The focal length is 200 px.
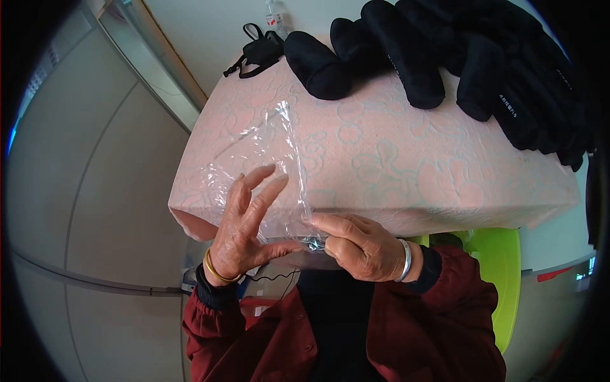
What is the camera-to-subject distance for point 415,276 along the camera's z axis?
0.222m

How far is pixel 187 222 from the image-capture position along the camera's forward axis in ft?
1.612

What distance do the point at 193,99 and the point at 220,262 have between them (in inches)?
47.97

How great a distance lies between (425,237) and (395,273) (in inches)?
17.83

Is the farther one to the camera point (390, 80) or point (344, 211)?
point (390, 80)

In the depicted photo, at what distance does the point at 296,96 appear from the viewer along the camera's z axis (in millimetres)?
480

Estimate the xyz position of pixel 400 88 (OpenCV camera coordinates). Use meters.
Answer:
(0.273, -0.312, 0.435)

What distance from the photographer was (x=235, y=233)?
0.695 ft

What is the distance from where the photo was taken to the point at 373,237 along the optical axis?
0.204 m

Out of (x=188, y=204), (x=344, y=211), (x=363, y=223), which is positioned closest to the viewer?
(x=363, y=223)

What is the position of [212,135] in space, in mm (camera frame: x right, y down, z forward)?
(-254, -179, 482)

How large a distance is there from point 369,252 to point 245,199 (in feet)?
0.495

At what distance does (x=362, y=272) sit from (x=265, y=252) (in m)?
0.120

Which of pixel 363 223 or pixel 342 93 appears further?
pixel 342 93

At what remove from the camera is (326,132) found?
0.417m

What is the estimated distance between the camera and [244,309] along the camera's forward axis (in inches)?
38.22

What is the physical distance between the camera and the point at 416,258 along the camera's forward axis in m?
0.226

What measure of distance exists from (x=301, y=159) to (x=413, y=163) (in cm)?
23.5

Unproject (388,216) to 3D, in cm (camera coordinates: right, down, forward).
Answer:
(17.4, 3.5, 37.5)

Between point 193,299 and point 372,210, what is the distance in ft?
1.141

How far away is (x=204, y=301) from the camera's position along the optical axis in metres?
0.236

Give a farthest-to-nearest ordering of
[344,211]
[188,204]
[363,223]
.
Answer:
[188,204] → [344,211] → [363,223]
